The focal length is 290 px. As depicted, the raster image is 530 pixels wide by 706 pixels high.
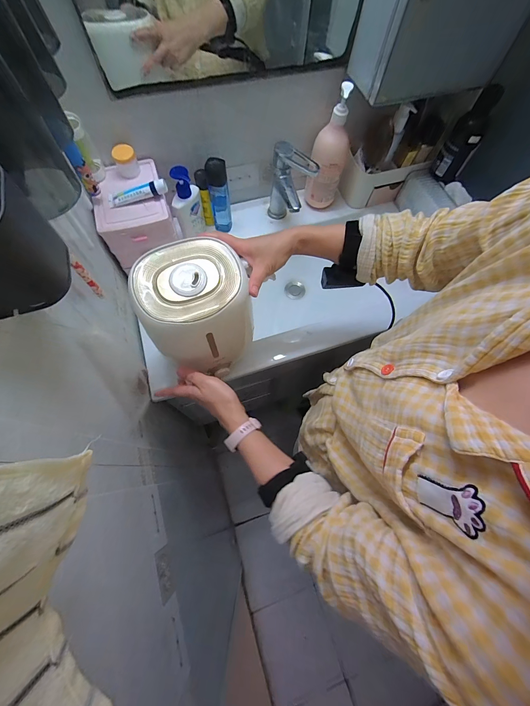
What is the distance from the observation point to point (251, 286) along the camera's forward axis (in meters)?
0.42

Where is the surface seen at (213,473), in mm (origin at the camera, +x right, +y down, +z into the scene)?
(-221, 521, 1233)

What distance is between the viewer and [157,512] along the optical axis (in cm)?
43.9

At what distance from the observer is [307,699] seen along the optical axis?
3.296 ft

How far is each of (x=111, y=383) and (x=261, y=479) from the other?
24.5 cm

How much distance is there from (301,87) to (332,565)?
772mm

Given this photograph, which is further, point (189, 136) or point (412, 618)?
point (189, 136)

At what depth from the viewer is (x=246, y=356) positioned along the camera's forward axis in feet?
2.02

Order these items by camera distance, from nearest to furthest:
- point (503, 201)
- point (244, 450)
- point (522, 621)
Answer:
point (522, 621) < point (503, 201) < point (244, 450)

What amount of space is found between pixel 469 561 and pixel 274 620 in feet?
4.27

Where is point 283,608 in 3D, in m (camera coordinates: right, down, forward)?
(0.074, 1.009, 1.126)

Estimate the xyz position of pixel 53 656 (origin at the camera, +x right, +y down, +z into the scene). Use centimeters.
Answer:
(-11.0, 15.7, 14.8)

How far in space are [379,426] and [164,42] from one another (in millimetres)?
961

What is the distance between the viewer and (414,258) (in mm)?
385

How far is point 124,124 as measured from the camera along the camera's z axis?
528 millimetres

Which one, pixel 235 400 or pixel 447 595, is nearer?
pixel 447 595

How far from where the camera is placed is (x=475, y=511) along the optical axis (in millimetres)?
185

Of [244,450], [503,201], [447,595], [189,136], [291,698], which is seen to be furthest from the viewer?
[291,698]

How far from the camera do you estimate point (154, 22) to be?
65.2 cm

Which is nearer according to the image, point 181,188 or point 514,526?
point 514,526

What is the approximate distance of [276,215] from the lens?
74.5 cm

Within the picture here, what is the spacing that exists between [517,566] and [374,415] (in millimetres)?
172

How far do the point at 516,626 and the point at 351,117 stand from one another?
83.5 centimetres
